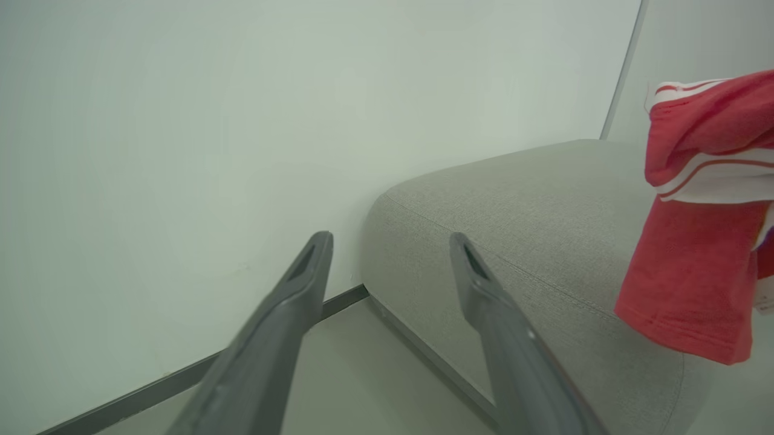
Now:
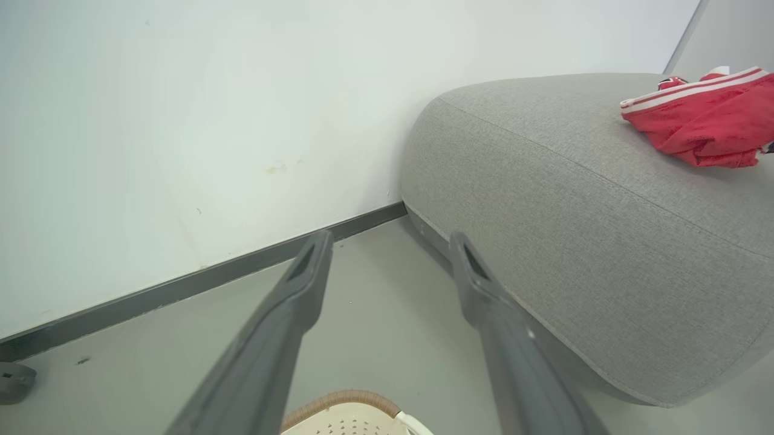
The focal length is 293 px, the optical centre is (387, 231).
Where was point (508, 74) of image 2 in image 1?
[451, 159]
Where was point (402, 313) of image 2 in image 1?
[369, 402]
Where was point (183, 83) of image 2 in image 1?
[145, 213]
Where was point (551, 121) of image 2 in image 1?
[476, 215]
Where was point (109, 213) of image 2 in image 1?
[73, 335]
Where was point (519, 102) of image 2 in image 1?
[451, 197]
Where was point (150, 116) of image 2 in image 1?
[114, 244]
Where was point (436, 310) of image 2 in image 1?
[404, 394]
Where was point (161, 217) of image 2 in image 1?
[124, 332]
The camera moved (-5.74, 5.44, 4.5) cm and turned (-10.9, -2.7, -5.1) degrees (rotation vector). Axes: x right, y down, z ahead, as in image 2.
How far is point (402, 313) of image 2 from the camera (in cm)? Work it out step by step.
Same point in image 1: (369, 402)
Lens distortion: small
Corrected for the turn = (369, 402) rotated by (10.9, 2.7, 5.1) degrees = (372, 332)
Disparity in x = 372 - 402 = -30 px
Pixels from centre = 372 - 387 = -15 px
Depth = (focal length * move right - pixels from centre * move ahead) / disparity = (293 * (-5.74) - (-15) * 4.5) / (-30) = (-1681.82 - (-67.5)) / (-30) = -1614.32 / (-30) = 53.8 cm
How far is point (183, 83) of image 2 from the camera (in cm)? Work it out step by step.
Same point in image 1: (145, 213)
Lens distortion: too large to triangulate
Estimated depth: about 35.0 cm
